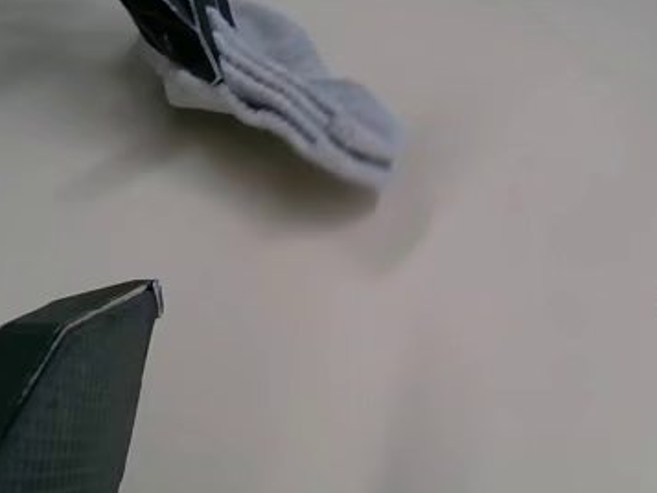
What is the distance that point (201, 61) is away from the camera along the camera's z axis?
26.3cm

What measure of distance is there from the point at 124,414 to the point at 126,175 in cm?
19.8

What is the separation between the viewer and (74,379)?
0.245 ft

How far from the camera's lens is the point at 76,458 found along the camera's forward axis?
74 millimetres

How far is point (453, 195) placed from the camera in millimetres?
292

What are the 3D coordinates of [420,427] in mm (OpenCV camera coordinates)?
(25, 50, 196)

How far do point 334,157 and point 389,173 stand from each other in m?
0.023

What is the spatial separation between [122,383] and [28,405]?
24mm

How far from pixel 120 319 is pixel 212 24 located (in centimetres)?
20.0

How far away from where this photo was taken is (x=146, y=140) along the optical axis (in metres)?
0.296

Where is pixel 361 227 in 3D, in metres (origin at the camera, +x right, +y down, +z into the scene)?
(0.012, -0.007, 0.267)

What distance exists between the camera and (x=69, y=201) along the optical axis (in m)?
0.262

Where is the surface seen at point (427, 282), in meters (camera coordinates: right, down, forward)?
(0.034, 0.012, 0.248)

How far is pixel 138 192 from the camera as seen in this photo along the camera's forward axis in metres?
0.268

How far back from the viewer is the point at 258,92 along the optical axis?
26.6cm

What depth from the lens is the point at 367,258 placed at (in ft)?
0.834
